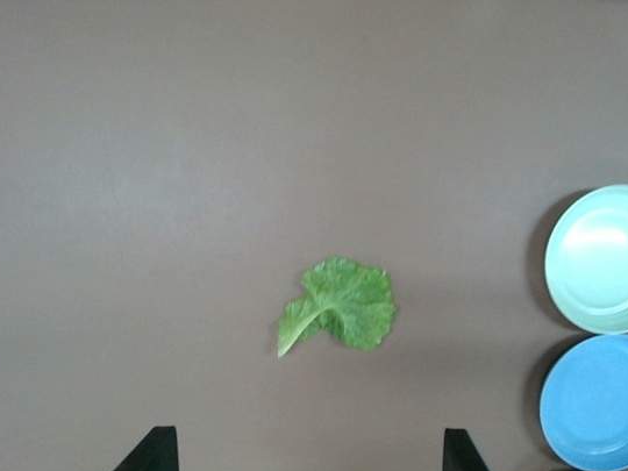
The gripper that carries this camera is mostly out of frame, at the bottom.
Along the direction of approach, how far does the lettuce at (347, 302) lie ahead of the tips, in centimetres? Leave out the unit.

43.3

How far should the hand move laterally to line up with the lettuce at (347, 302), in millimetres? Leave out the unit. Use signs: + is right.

+21

